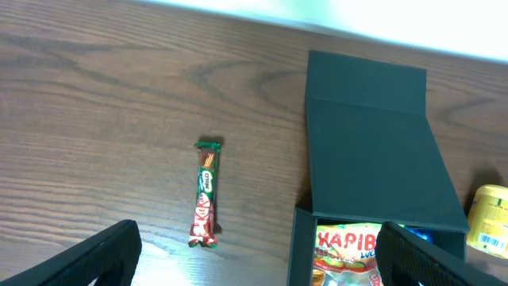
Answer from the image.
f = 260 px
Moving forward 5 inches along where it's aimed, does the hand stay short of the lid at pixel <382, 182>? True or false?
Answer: True.
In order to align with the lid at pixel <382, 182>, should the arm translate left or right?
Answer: Right.
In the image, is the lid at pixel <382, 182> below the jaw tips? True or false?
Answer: False.
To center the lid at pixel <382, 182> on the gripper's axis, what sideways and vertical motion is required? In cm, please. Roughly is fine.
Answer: 16 centimeters right / 12 centimeters down.
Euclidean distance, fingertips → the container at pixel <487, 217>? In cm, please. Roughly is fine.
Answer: 43 centimeters.
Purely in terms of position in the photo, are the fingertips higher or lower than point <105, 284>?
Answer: Higher.
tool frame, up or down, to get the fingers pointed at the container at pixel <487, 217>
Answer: Down.
